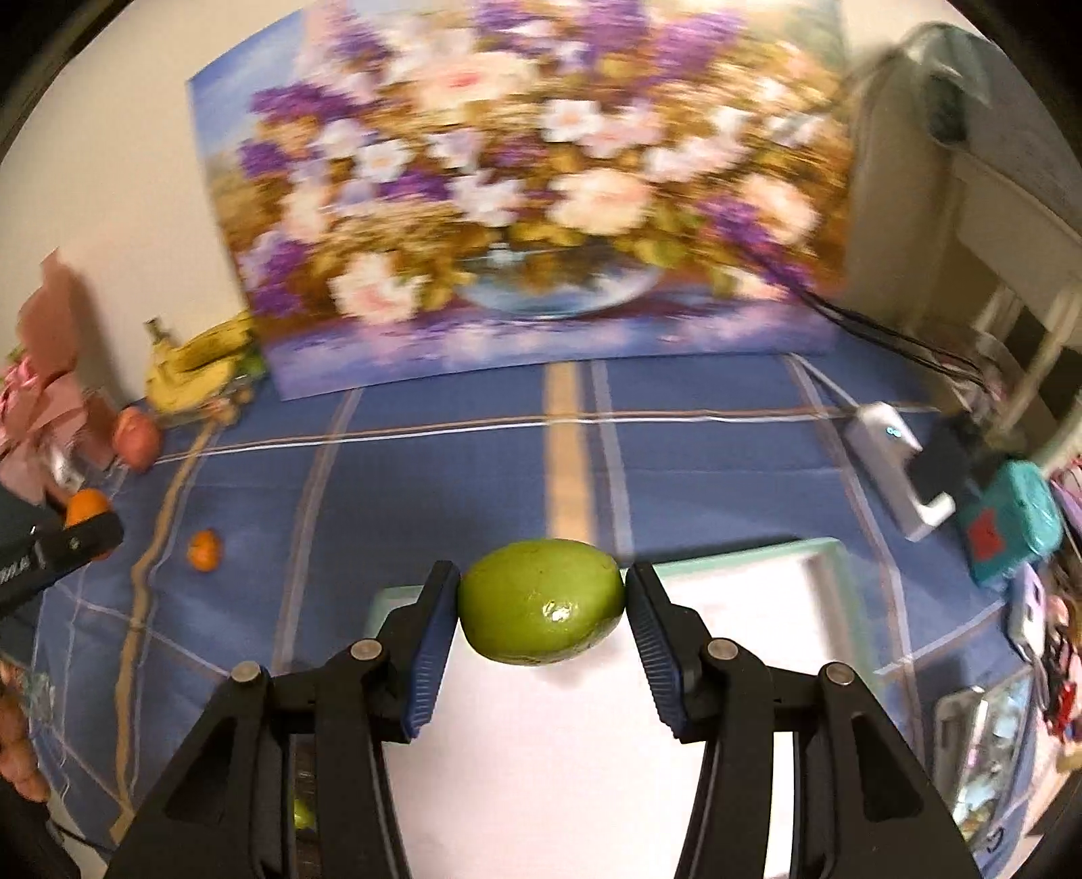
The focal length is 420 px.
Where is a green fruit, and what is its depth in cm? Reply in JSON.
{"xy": [535, 602], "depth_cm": 9.8}
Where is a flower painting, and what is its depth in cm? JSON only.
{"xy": [475, 184], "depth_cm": 26.2}
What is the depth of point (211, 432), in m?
0.387
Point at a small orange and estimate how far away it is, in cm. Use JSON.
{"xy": [204, 550], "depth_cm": 26.7}
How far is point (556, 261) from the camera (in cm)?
30.5
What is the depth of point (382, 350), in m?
0.359
